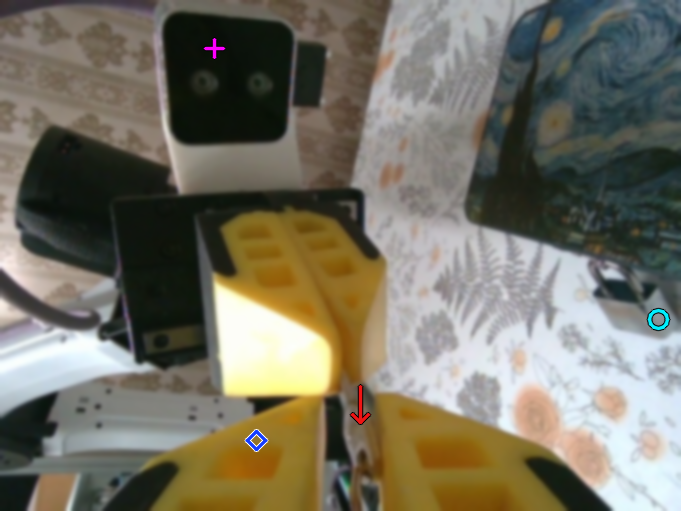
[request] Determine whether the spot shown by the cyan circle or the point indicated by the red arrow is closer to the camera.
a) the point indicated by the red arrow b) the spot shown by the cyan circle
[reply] a) the point indicated by the red arrow
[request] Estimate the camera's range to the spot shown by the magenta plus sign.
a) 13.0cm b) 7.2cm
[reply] a) 13.0cm
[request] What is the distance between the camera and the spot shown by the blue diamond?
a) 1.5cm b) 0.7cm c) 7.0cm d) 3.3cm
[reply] c) 7.0cm
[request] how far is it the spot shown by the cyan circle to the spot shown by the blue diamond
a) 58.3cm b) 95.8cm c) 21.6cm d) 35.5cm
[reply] c) 21.6cm
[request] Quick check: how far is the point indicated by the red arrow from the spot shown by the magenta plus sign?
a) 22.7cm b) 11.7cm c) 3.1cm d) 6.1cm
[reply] b) 11.7cm
